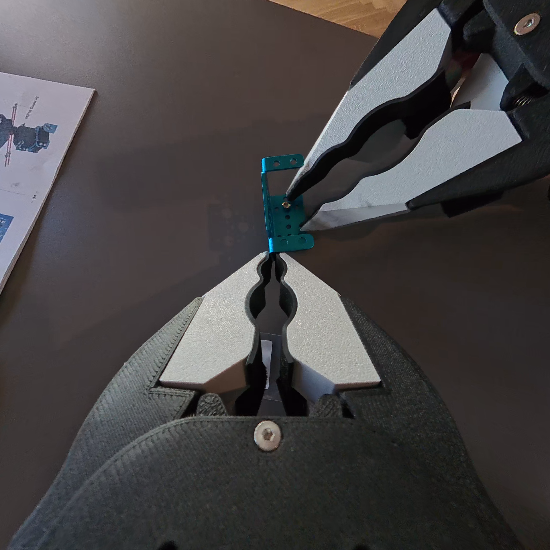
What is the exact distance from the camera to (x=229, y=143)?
183 mm

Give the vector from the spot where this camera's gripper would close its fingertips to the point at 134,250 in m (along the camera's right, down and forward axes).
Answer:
(-0.102, -0.004, 0.016)

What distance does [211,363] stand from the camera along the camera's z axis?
7.0 cm

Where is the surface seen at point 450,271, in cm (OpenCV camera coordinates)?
(12.0, -0.2, 15.8)

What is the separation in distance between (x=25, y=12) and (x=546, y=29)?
389 mm

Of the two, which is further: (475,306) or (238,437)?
(475,306)

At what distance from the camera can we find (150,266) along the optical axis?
166 millimetres

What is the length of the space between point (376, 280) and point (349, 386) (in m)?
0.110

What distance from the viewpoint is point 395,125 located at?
0.140 meters

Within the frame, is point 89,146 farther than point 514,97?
Yes

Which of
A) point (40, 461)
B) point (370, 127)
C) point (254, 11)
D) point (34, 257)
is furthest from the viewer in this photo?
point (254, 11)

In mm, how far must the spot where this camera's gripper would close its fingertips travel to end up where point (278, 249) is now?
26

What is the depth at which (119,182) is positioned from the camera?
0.591 ft

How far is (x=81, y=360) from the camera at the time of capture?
155 mm

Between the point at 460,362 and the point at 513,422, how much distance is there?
0.141 ft

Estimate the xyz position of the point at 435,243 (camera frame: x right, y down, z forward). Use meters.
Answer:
(0.113, -0.022, 0.162)

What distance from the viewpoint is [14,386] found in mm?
154

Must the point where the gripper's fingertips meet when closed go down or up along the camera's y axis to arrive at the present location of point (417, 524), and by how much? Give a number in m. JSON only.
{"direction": "down", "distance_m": 0.056}

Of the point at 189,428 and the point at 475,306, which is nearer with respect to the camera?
the point at 189,428

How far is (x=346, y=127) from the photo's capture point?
0.398 ft

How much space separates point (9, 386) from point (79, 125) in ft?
0.664

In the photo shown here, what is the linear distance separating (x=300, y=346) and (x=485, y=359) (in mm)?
148

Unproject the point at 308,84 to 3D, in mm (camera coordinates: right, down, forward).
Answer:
(28, -157, 190)

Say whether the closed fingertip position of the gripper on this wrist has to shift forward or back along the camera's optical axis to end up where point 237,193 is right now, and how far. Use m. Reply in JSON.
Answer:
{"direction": "forward", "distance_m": 0.022}

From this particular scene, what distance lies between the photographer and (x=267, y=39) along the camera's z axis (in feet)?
0.657

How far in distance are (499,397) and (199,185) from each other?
246 millimetres

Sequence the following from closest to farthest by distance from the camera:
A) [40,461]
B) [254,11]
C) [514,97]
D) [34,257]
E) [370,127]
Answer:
1. [514,97]
2. [370,127]
3. [40,461]
4. [34,257]
5. [254,11]
